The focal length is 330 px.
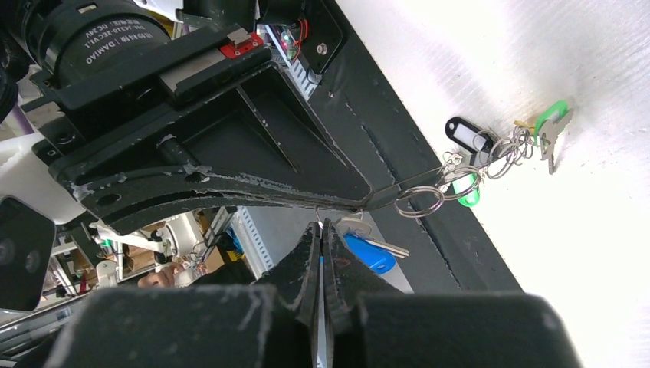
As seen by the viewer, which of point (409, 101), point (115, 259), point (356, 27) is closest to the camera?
point (409, 101)

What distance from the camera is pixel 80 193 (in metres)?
0.117

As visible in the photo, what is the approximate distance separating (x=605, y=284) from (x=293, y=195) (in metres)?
0.261

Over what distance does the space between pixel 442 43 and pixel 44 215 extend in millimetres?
313

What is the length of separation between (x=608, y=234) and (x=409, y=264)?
20.1 cm

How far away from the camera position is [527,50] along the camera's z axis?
9.90 inches

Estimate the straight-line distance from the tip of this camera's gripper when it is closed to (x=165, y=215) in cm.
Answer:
7.9

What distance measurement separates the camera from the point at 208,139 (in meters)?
0.151

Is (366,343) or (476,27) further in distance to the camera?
(476,27)

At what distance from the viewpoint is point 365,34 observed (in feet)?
1.190

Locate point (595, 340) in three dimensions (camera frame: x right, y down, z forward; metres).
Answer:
(0.221, 0.126, 0.268)

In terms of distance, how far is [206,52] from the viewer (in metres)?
0.144

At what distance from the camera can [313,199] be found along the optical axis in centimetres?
15.7

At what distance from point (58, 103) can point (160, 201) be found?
0.054 meters

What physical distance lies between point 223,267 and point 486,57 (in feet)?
3.138

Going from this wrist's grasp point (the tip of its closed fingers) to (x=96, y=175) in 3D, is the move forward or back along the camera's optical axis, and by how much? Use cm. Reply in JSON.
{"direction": "back", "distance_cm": 2.8}

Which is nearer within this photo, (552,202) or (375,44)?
(552,202)

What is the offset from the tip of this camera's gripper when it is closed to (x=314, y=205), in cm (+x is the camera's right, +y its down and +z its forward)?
(-0.4, -0.8, 1.6)

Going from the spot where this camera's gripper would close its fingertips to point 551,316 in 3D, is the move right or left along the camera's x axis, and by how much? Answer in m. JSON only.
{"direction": "right", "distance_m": 0.023}

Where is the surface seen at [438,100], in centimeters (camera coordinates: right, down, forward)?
(10.8, -8.4, 31.8)

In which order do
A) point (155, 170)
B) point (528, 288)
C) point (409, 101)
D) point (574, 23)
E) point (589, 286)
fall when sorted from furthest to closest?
1. point (409, 101)
2. point (528, 288)
3. point (589, 286)
4. point (574, 23)
5. point (155, 170)

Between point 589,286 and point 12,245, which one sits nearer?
point 12,245

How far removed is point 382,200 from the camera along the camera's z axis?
15.82 inches

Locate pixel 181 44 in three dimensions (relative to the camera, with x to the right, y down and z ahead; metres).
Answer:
(-0.061, -0.060, 0.139)

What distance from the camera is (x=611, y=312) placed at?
0.836ft

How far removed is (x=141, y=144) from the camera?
128 mm

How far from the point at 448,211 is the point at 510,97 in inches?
4.93
